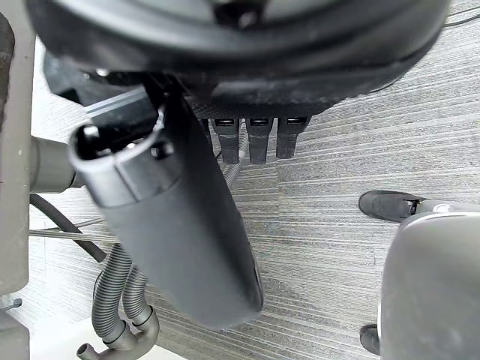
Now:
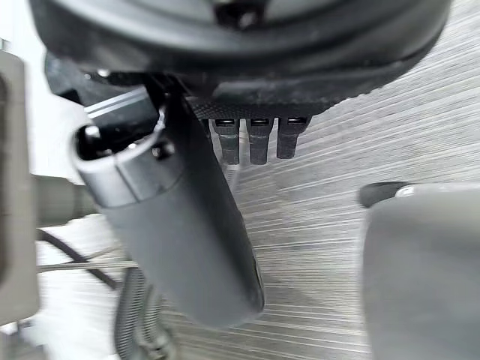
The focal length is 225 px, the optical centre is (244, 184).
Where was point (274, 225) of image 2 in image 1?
[269, 217]
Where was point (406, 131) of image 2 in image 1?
[421, 142]
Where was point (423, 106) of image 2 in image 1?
[444, 119]
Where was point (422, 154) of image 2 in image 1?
[432, 168]
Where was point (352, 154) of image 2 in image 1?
[361, 157]
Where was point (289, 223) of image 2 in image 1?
[284, 217]
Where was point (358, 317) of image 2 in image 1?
[337, 317]
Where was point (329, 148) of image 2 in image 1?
[338, 147]
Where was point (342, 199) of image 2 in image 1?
[342, 202]
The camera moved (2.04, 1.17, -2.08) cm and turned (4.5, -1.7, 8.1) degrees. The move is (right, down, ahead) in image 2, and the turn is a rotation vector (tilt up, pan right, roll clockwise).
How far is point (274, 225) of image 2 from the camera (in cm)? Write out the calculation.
In image 1: (269, 217)
Lens distortion: small
Without the rotation = (269, 217) rotated by (-4.5, 1.7, -8.1) degrees = (282, 231)
Disparity in x = 282 − 274 = 8 px, too small to triangulate
Depth ≈ 67.9 cm
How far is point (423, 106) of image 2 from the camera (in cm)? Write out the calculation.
In image 1: (444, 119)
Lens distortion: small
Without the rotation = (444, 119) rotated by (-4.5, 1.7, -8.1) degrees = (441, 108)
Disparity in x = 441 − 423 = 18 px
Pixels from centre = 441 − 244 = 197 px
Depth = (focal length × move right − pixels from centre × move ahead) ÷ disparity = (225 × 2.04 − 197 × (-2.08)) ÷ 18 = (459 − (-409.76)) ÷ 18 = 868.76 ÷ 18 = 48.3 cm
